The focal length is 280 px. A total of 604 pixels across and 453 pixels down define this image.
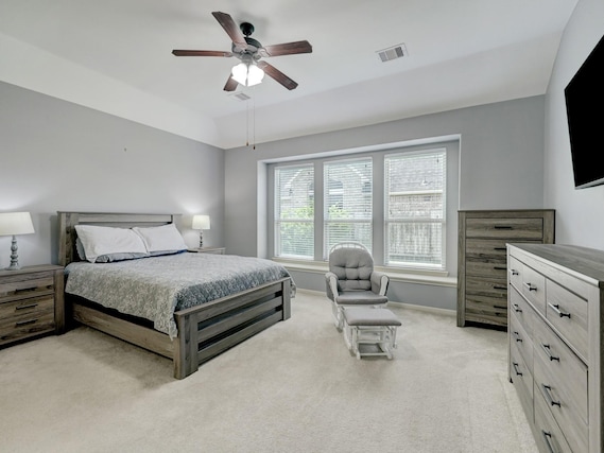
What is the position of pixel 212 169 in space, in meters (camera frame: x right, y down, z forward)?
(-1.78, -1.15, 5.59)

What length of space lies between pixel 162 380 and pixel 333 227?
347 centimetres

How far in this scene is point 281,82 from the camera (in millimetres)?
2876

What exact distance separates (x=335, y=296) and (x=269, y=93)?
9.94 ft

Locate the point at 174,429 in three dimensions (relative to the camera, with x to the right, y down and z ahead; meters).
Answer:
(-0.78, 1.25, 1.72)

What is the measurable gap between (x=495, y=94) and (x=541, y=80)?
44cm

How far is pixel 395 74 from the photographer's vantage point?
347 centimetres

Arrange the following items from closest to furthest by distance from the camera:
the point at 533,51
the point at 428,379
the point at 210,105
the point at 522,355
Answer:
the point at 522,355, the point at 428,379, the point at 533,51, the point at 210,105

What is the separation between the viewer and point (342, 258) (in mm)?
3736

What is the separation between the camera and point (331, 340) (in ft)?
9.76

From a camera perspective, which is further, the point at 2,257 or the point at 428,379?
the point at 2,257

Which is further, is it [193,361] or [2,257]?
[2,257]

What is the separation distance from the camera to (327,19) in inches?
101

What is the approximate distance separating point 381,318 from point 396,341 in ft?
1.97

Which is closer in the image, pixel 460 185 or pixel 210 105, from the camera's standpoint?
pixel 460 185

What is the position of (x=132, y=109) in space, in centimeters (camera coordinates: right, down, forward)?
(-253, -174, 417)

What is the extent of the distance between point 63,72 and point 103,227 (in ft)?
6.29

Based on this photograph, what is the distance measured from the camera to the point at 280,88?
3890mm

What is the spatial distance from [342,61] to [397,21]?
30.4 inches

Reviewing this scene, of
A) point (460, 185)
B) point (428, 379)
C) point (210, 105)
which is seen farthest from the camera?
point (210, 105)

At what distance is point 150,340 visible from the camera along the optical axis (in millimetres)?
2499

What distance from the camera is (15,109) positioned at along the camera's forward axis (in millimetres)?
3167

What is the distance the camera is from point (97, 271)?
303cm
